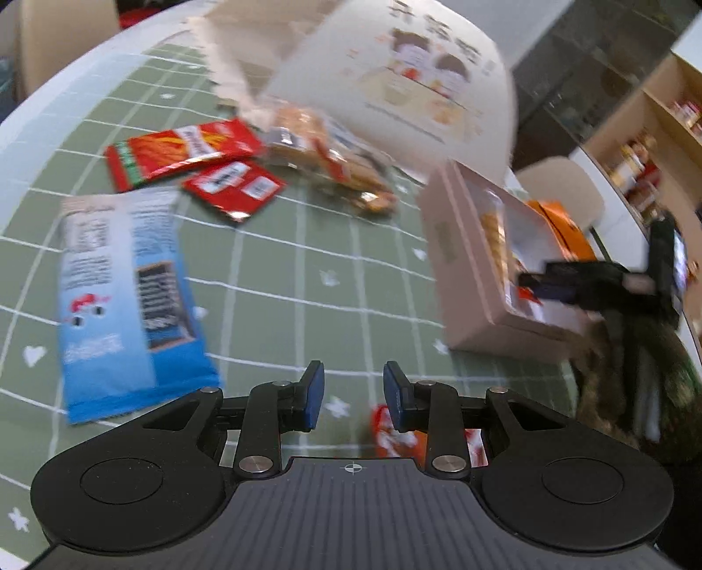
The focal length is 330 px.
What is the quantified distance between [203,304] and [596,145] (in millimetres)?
1650

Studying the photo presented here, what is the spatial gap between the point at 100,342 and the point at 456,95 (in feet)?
1.527

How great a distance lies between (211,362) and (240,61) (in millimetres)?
448

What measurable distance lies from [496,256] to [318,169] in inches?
8.16

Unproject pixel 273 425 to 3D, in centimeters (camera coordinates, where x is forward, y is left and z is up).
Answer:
(7.5, 2.0, -3.4)

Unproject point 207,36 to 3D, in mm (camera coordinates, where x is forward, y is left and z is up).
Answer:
(395, 247, 434)

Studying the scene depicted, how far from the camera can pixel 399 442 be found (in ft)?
0.609

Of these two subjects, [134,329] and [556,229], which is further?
[556,229]

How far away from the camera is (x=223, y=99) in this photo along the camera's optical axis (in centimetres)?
30.9

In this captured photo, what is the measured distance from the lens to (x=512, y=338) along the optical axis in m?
0.267

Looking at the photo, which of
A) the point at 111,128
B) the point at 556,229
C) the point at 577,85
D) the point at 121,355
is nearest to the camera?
the point at 121,355

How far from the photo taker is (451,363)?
26.8cm

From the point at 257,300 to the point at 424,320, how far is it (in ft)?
0.468

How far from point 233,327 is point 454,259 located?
203mm

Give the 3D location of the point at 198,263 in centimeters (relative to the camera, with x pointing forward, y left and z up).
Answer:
(20.5, 10.3, 1.8)

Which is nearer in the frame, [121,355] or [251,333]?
[121,355]

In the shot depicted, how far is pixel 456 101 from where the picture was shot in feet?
1.230

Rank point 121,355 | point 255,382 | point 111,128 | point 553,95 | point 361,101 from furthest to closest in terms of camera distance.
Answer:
point 553,95 > point 361,101 > point 111,128 > point 255,382 > point 121,355

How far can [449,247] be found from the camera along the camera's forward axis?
0.998 feet

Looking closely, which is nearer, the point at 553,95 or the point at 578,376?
the point at 578,376

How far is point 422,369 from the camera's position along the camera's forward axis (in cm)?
24.9

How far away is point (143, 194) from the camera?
18.8 cm

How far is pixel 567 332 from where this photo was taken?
0.273m
